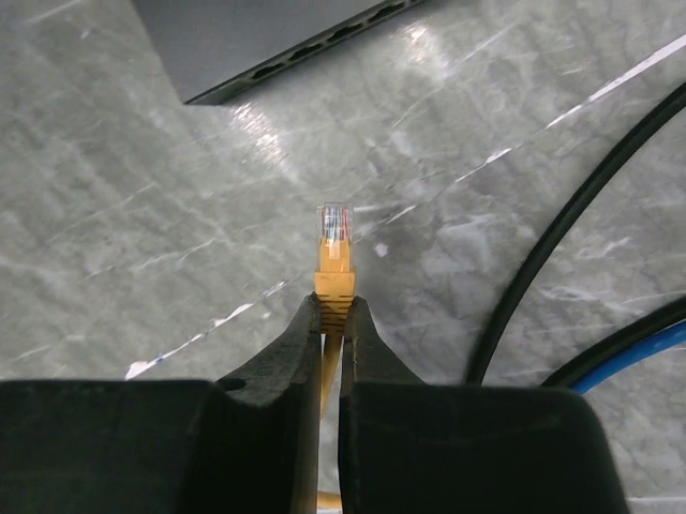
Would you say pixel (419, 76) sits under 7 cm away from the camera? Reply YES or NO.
NO
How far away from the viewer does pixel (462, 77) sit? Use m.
~0.148 m
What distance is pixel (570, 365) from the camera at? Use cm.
~17.7 cm
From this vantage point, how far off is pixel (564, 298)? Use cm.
~16.9 cm
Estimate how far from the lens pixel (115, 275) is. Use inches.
~7.7 in
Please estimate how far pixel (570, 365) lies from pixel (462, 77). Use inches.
~4.9 in
